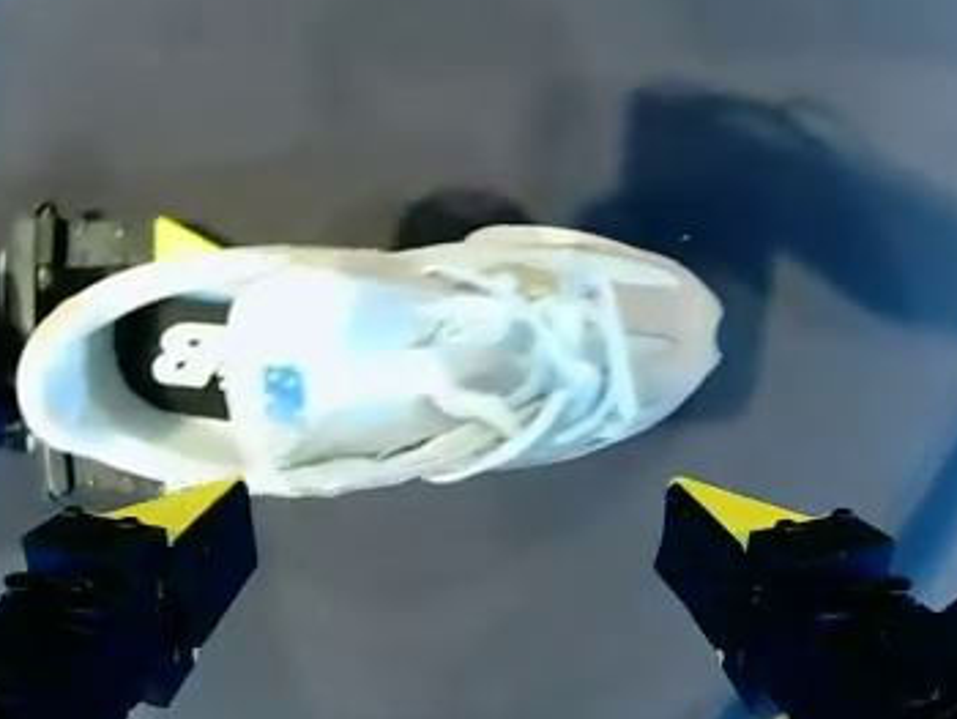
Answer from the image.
Prompt: Suppose the white tongue gets packed so it sits right over the shoe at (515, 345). In the photo, does the white tongue move left or right?
Response: Right

Prompt: If I tell someone standing where the camera is to look right of the white tongue to find the shoe, is that correct advice?
Response: Yes

